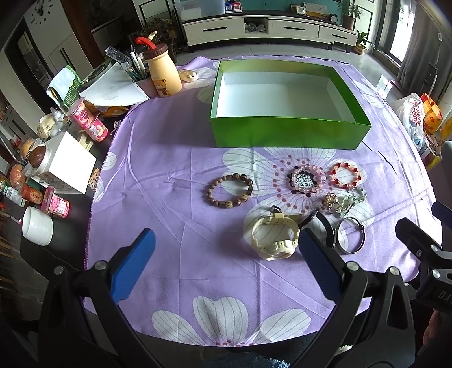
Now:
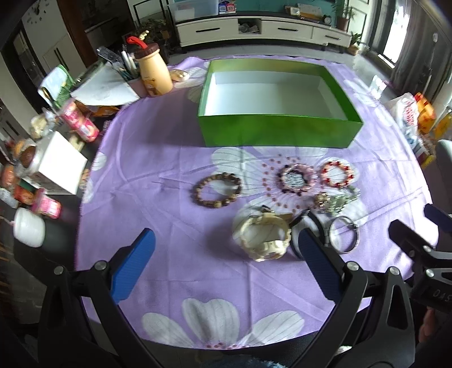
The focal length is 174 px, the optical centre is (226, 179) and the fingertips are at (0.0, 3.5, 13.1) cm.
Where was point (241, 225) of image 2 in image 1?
[252, 225]
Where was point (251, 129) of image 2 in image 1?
[261, 130]
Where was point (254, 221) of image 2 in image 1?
[264, 221]
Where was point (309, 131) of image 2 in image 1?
[318, 133]
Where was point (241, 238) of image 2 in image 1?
[252, 238]
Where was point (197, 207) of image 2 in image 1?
[208, 207]
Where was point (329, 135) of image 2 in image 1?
[337, 136]
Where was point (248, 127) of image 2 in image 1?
[258, 129]
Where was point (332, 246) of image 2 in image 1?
[339, 246]
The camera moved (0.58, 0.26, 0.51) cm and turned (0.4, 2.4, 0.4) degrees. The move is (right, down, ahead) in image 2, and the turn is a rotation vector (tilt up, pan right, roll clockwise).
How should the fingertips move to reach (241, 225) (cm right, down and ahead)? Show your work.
In image 1: (252, 225)
Lens distortion: small
Corrected for the turn = (252, 225) rotated by (-0.4, -2.4, -0.4) degrees = (245, 226)
Shift in x = 245 - 241 = 4 px, too small to triangulate
Depth ≈ 22.8 cm
Right of the camera ≈ 2.1 cm
Down from the camera ≈ 6.2 cm
From the fingertips = (right, down, depth) - fingertips = (2.1, 6.2, 22.8) - (0.0, 3.5, 13.1) = (2.1, 2.7, 9.7) cm
Would closing now pinch that exact spot? no
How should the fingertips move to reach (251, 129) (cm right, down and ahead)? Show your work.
In image 1: (261, 130)
Lens distortion: small
Corrected for the turn = (261, 130) rotated by (-0.4, -2.4, -0.4) degrees = (253, 131)
Shift in x = 253 - 251 = 2 px, too small to triangulate
Depth ≈ 25.3 cm
Right of the camera ≈ 3.8 cm
Down from the camera ≈ -7.6 cm
From the fingertips = (right, down, depth) - fingertips = (3.8, -7.6, 25.3) - (0.0, 3.5, 13.1) = (3.8, -11.1, 12.2) cm
Would closing now pinch that exact spot? no
